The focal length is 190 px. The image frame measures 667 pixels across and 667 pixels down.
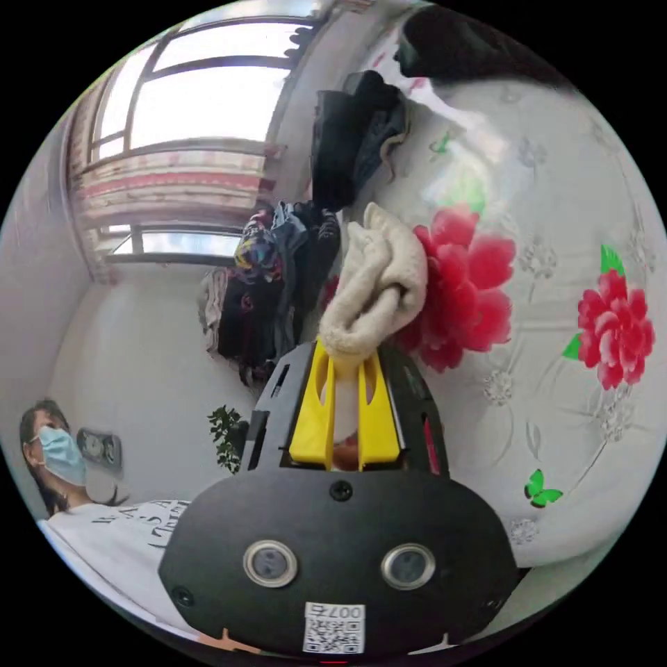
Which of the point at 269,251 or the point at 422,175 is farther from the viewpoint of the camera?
the point at 269,251

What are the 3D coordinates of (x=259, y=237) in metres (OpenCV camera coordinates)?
(-0.188, -0.251, 0.421)

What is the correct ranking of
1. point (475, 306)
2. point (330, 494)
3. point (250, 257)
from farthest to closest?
point (250, 257)
point (475, 306)
point (330, 494)

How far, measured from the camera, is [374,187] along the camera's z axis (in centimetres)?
30.3

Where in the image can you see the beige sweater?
(378, 285)

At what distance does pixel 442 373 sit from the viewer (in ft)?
0.60

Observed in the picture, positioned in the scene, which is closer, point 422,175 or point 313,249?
point 422,175

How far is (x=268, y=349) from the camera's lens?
77.0 centimetres

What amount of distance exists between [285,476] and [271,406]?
3.3 cm

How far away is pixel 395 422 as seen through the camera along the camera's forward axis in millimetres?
68

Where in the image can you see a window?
(195, 91)

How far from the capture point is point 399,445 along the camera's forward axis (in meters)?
0.06

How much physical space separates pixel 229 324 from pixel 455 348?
0.74 meters

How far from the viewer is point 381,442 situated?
0.204 feet

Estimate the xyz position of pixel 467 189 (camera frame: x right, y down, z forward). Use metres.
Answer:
(0.130, -0.147, 0.128)

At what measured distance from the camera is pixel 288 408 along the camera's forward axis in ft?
0.24

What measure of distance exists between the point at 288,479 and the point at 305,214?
0.56 metres

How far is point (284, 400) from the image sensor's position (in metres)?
0.08

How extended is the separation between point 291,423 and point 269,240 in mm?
479
